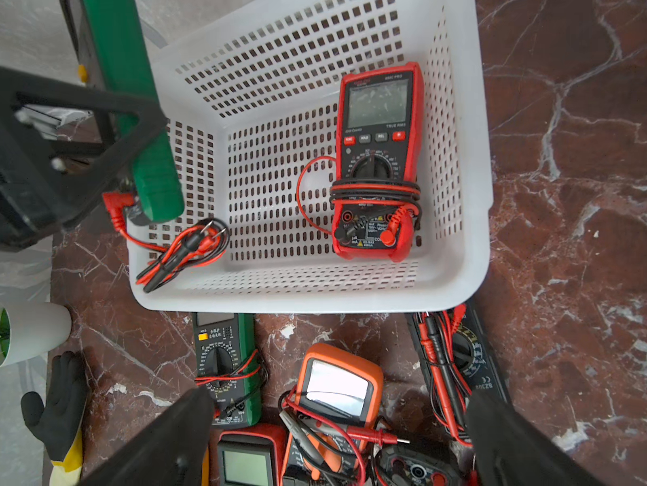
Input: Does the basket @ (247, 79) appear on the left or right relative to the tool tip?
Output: left
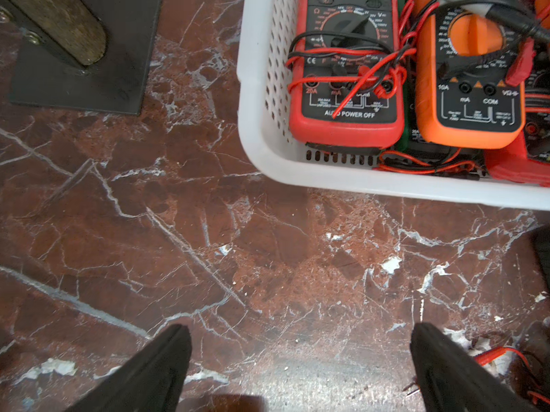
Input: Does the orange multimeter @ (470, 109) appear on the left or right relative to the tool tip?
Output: right
